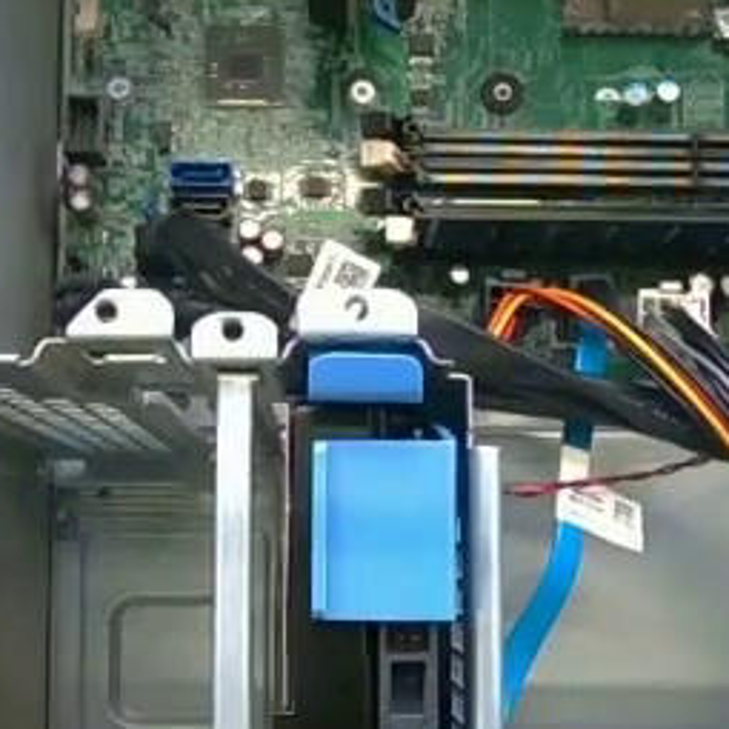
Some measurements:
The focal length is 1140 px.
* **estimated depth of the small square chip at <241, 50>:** 12.2 inches
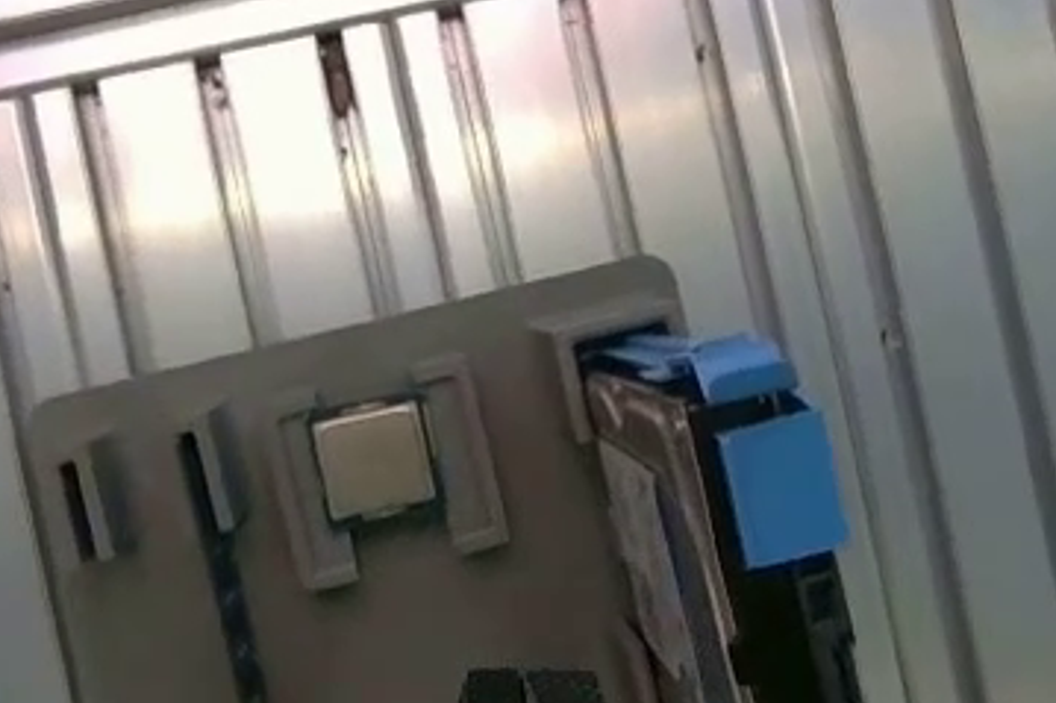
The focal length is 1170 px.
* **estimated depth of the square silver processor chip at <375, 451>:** 13.9 inches
